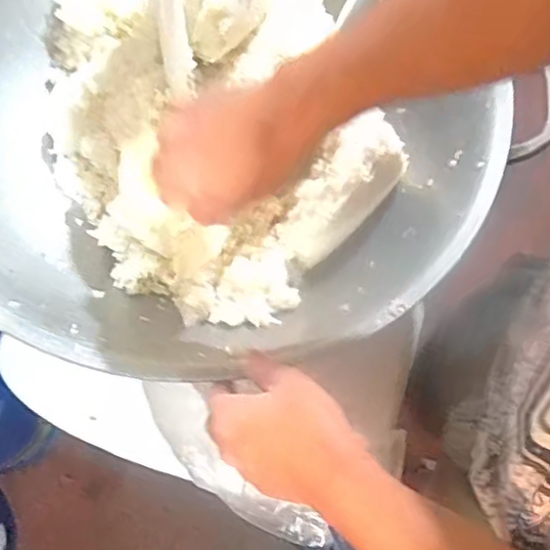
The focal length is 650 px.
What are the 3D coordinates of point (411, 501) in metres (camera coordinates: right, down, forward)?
(0.084, 0.140, 0.391)

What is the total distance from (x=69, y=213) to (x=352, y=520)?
1.419 ft

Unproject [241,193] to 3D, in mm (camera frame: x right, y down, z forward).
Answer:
(-23, -55, 457)

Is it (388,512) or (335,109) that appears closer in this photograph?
(388,512)

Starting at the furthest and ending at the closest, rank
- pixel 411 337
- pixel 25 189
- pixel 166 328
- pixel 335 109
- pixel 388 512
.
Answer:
1. pixel 411 337
2. pixel 25 189
3. pixel 166 328
4. pixel 335 109
5. pixel 388 512

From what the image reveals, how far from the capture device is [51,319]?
0.525m

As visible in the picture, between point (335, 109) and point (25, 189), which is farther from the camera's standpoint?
point (25, 189)

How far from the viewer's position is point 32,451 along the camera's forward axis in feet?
4.057

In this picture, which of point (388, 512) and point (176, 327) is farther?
point (176, 327)

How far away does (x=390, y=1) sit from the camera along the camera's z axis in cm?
38.5

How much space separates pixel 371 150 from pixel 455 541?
13.74 inches

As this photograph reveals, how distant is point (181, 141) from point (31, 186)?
286 mm

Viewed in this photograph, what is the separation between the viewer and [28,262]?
583 millimetres

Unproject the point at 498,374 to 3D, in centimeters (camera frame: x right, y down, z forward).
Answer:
(15.8, 7.2, 45.7)

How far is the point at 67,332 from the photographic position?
518 millimetres

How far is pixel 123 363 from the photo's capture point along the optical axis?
0.507 meters

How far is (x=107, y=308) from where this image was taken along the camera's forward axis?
1.921ft

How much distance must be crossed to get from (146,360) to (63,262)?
163 millimetres

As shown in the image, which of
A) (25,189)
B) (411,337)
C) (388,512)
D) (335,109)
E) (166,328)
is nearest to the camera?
(388,512)

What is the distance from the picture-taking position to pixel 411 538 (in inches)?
14.97

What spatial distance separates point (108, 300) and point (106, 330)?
5.7 cm

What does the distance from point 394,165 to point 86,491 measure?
95.8cm

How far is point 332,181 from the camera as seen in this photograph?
0.613m
